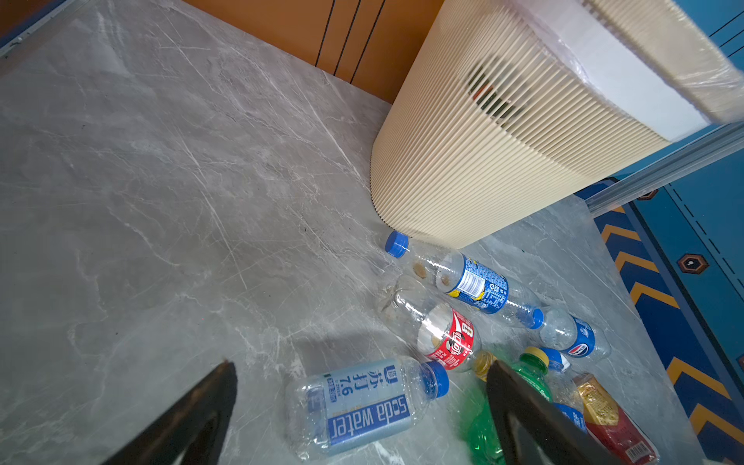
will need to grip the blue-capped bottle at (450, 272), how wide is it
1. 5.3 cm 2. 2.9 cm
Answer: 1.
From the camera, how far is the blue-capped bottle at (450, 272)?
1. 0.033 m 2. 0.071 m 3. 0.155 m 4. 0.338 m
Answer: 4.
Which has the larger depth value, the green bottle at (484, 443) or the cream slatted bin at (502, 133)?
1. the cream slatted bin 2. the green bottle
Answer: 2.
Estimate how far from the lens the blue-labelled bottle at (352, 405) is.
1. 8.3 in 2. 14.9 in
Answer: 1.
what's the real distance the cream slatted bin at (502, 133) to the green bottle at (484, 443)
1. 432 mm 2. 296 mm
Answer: 2.
